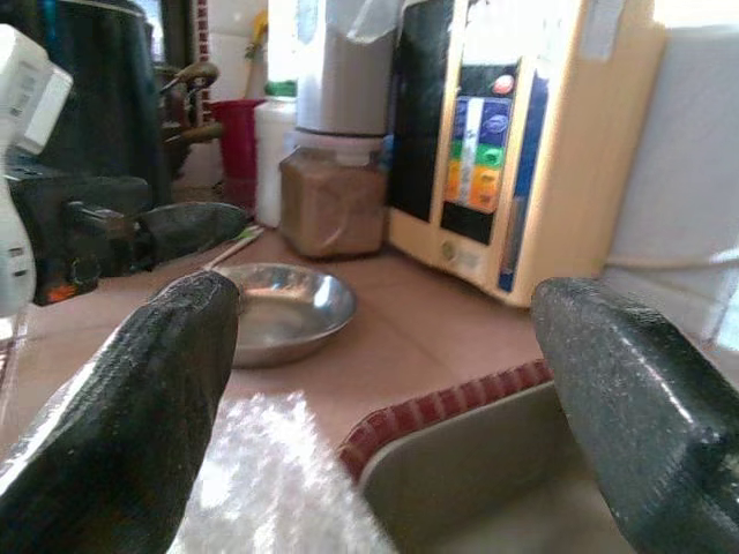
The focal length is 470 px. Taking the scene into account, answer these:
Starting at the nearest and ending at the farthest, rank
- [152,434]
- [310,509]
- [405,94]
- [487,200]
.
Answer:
[152,434] < [310,509] < [487,200] < [405,94]

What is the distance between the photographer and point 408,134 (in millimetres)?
537

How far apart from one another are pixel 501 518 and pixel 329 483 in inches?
9.99

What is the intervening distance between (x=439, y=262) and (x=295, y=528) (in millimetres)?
357

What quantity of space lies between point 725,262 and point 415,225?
304 mm

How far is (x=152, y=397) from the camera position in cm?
6.1

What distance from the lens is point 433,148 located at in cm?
49.7

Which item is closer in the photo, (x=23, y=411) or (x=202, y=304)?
(x=202, y=304)

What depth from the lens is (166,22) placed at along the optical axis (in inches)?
32.98

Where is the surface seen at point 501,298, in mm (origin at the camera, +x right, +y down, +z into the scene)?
(126, 29, 444)

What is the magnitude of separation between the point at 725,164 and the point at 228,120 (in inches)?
26.10

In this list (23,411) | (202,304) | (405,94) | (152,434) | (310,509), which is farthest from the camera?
(405,94)

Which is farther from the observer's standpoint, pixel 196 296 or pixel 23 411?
pixel 23 411

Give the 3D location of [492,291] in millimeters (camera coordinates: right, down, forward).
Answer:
(119, 22, 452)

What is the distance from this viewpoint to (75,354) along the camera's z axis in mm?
343

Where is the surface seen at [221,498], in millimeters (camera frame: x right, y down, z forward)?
(-66, 102, 202)

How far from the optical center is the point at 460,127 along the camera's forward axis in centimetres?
46.1

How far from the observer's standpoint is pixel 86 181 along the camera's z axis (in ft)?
0.692

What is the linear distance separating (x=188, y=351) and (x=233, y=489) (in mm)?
164

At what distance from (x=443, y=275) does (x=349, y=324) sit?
0.173 meters

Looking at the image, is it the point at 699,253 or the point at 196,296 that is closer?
the point at 196,296

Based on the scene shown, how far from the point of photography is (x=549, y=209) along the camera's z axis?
404 millimetres

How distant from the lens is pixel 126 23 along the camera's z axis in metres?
0.445
